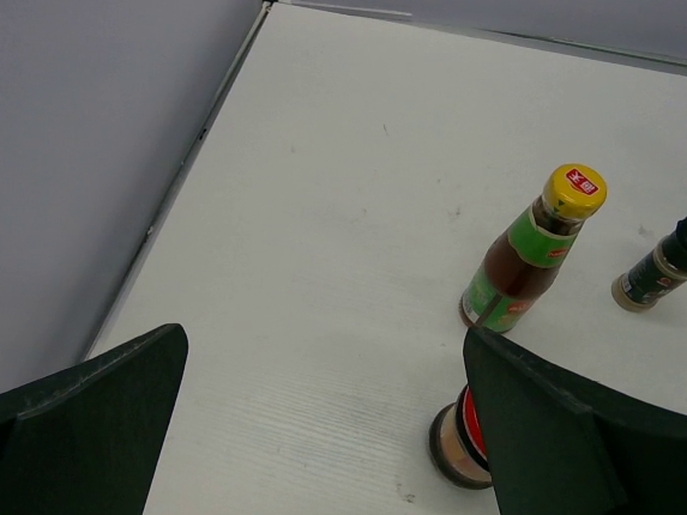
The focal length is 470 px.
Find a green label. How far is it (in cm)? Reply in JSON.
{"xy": [541, 248], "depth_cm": 29.1}
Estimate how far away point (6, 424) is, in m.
0.070
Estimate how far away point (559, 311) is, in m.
0.430
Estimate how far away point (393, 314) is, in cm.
42.6
